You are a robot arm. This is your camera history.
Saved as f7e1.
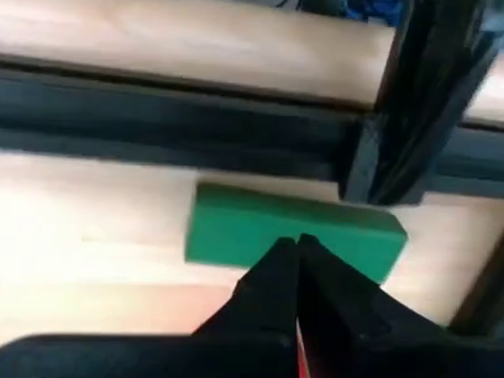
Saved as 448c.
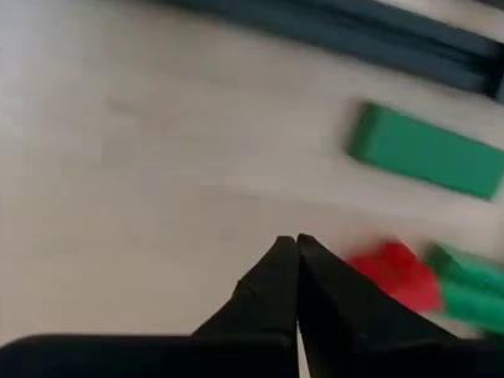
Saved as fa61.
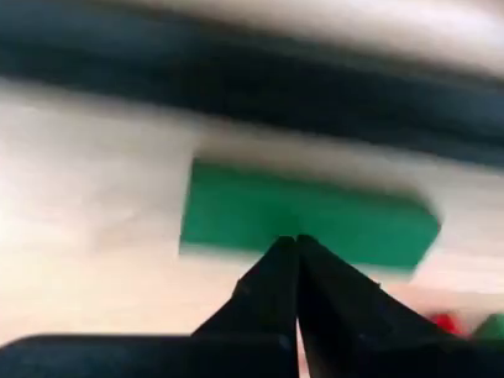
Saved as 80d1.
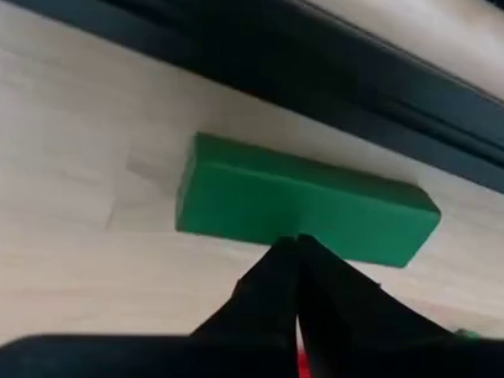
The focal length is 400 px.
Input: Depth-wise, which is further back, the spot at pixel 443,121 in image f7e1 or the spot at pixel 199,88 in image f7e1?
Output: spot at pixel 199,88 in image f7e1
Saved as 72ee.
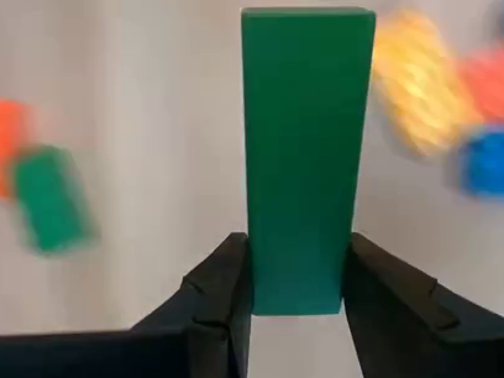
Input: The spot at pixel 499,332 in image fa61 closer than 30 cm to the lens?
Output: yes
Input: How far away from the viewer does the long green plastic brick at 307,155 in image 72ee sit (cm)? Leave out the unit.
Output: 8.0
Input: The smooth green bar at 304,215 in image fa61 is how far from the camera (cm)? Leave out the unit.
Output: 11.3
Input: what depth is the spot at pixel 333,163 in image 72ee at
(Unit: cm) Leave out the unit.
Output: 8.1
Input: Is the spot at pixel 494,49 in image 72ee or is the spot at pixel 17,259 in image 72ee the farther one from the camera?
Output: spot at pixel 17,259 in image 72ee
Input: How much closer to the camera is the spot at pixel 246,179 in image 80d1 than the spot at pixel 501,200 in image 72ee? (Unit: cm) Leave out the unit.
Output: 9.1
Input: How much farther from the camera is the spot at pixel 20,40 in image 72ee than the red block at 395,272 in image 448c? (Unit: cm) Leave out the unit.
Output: 10.1
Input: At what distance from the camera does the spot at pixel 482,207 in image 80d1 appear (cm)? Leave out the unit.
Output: 13.3
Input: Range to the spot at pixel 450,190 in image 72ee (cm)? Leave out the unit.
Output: 20.2
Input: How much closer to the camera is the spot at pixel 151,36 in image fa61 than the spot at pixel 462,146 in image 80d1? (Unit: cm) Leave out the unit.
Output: 2.1
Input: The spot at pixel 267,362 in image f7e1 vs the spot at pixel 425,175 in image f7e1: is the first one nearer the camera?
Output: yes
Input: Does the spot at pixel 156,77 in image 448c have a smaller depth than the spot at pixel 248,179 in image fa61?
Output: no
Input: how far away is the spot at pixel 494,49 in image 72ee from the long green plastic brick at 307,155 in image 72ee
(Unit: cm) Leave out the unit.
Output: 17.2
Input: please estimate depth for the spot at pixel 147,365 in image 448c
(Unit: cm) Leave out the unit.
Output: 3.5
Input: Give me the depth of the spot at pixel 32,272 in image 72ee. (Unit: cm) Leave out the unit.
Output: 27.2
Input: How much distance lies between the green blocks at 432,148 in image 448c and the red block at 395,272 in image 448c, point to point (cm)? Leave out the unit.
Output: 5.5
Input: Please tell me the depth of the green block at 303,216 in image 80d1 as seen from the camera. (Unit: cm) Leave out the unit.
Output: 11.4
